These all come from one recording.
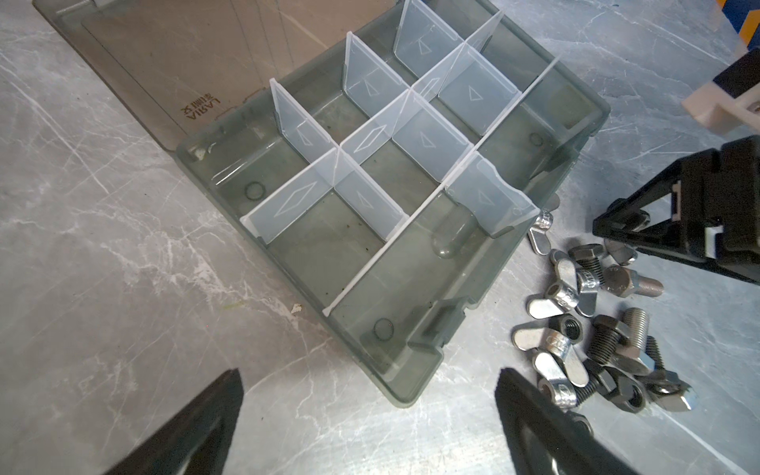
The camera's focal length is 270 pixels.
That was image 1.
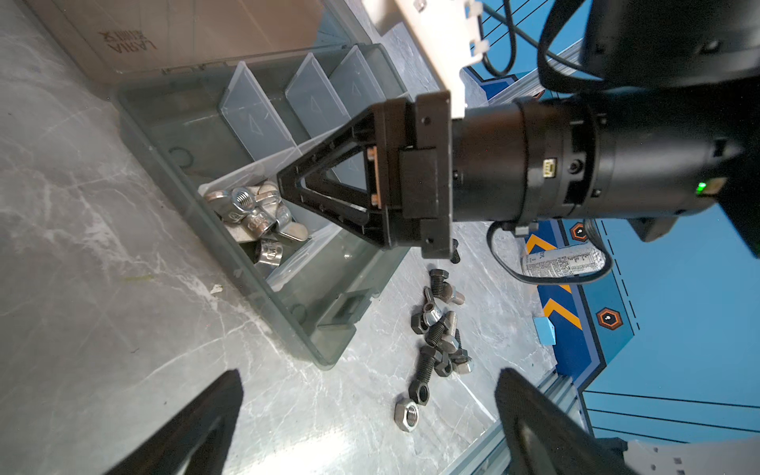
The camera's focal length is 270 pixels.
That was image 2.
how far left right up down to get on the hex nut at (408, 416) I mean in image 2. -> 4 cm to the right, then 19 cm down.
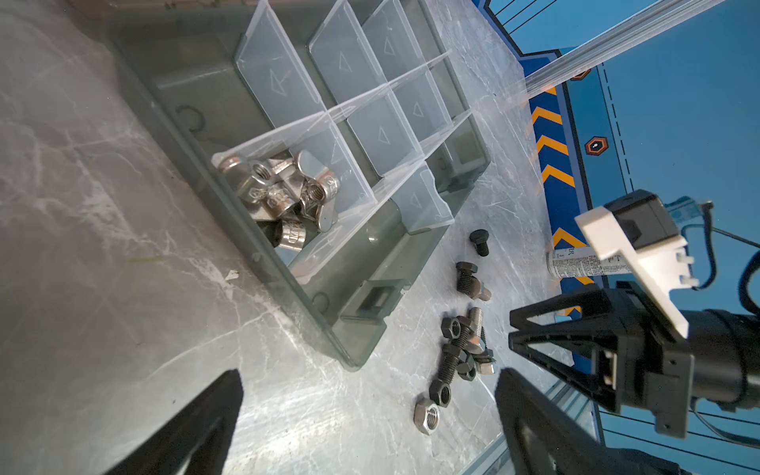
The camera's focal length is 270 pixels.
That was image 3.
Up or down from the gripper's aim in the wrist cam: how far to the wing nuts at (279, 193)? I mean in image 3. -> 3 cm up.
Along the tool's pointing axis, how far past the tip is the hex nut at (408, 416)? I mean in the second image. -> Roughly 10 cm.
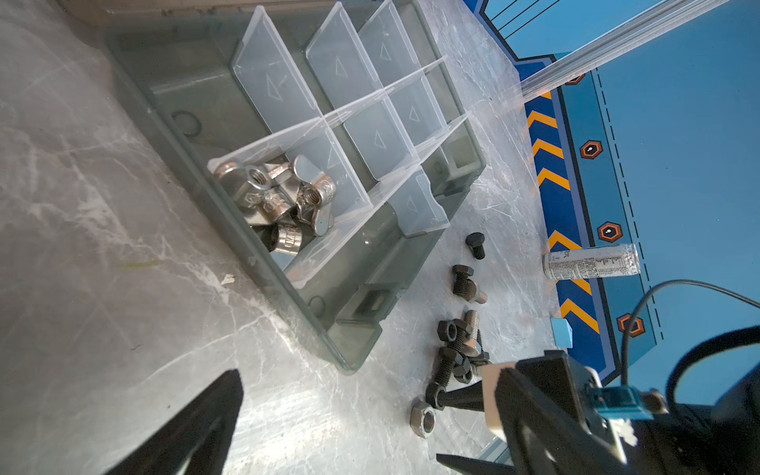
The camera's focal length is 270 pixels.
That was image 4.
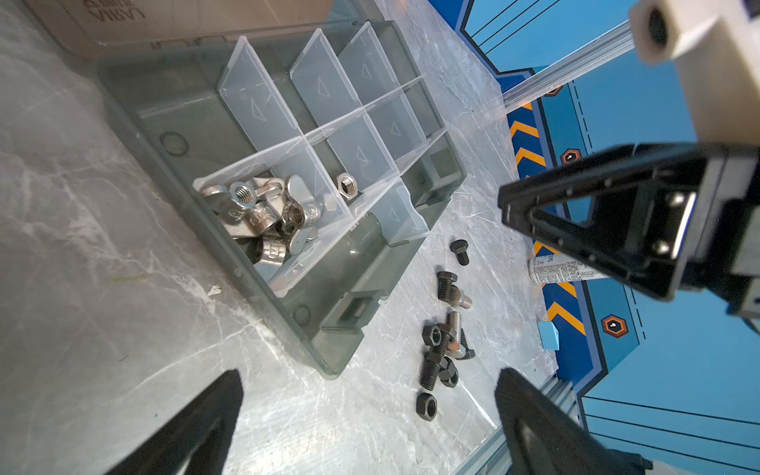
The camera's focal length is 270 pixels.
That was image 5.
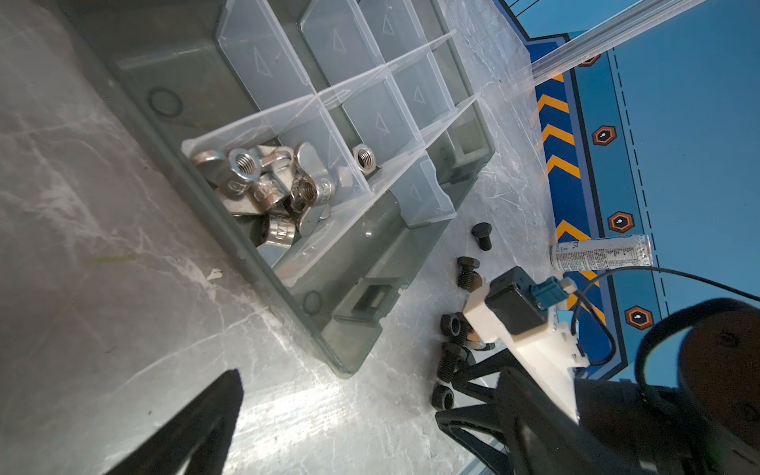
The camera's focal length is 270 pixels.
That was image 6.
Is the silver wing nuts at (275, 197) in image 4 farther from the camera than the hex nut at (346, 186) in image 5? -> No.
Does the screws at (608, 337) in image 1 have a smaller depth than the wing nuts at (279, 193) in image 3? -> No.
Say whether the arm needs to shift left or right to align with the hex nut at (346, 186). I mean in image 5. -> Left.
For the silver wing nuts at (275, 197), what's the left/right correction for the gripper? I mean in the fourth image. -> 6 cm to the left.
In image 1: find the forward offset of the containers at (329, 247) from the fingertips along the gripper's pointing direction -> Roughly 12 cm.
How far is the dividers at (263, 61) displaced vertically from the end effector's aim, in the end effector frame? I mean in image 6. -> 10 cm up.
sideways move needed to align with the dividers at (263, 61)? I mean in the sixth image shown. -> 6 cm to the left.
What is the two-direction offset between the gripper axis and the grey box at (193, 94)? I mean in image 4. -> 11 cm to the left, then 9 cm up.
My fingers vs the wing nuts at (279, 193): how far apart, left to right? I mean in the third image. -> 6 cm to the left.
